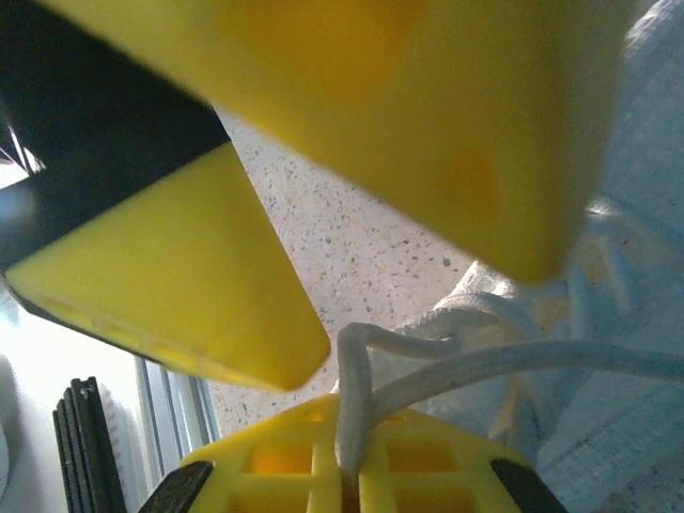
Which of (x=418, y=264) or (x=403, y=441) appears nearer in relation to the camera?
(x=403, y=441)

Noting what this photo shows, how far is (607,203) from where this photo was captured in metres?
0.122

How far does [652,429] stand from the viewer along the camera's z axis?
12.4 cm

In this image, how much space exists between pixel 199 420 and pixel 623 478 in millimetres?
250

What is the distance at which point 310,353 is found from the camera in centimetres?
9.5

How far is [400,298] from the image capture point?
0.198m

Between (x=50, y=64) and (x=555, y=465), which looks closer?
(x=50, y=64)

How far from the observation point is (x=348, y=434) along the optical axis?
2.65 inches

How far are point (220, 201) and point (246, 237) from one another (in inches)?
0.40

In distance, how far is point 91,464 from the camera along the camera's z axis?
354mm

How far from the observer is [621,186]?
121mm

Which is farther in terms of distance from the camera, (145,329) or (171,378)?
(171,378)

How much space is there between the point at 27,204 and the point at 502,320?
11.9 cm

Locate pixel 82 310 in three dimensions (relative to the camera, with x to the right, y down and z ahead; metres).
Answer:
(-0.053, 0.010, 0.084)

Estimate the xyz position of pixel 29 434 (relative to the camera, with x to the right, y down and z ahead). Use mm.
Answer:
(-387, 214, 510)

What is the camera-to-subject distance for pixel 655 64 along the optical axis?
0.114 metres

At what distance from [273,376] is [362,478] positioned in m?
0.035
